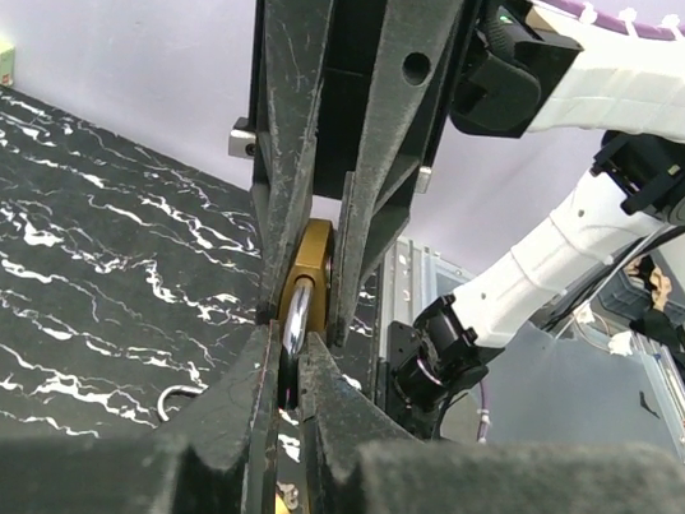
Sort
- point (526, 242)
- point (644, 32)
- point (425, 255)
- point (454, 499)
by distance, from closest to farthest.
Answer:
point (454, 499) < point (644, 32) < point (526, 242) < point (425, 255)

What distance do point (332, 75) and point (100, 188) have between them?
0.579 m

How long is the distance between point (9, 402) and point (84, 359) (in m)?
0.078

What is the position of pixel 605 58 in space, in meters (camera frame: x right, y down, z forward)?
(0.148, -0.112, 0.327)

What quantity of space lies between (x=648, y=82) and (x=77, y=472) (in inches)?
16.07

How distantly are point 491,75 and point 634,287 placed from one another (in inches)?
104.45

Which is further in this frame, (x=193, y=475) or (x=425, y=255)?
(x=425, y=255)

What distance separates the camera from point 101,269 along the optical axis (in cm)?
59.5

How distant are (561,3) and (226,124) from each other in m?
0.538

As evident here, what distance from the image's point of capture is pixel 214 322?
0.619 m

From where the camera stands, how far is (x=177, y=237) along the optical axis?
0.681 meters

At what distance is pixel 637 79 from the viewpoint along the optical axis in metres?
0.354

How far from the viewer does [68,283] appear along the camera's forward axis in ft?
1.844

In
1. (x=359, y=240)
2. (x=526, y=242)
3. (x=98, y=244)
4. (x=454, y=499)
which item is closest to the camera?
(x=454, y=499)

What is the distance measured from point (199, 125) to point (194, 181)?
83 mm

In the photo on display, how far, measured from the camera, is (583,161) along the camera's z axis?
0.789 metres

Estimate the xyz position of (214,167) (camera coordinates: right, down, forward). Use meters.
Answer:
(-0.189, -0.132, 0.806)

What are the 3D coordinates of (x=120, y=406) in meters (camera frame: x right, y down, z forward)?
(-0.209, 0.140, 0.499)

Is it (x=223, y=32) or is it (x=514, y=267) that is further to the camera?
(x=223, y=32)

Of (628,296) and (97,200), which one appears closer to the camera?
(97,200)

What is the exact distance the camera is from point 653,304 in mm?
2572

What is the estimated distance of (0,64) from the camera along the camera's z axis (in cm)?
72.3

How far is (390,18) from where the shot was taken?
157 millimetres
